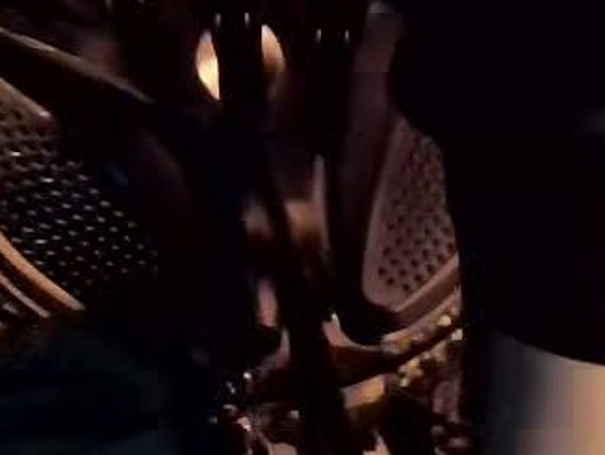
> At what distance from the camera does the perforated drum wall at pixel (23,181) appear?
49.5 centimeters
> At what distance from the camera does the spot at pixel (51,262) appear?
54.3 centimeters
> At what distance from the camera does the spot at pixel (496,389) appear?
11.5 centimeters
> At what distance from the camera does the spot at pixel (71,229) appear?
52.5 centimeters
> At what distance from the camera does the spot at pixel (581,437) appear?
8.1 centimeters
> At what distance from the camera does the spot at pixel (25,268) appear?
53.0 centimeters
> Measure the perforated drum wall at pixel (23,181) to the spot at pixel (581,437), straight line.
50.2 centimeters
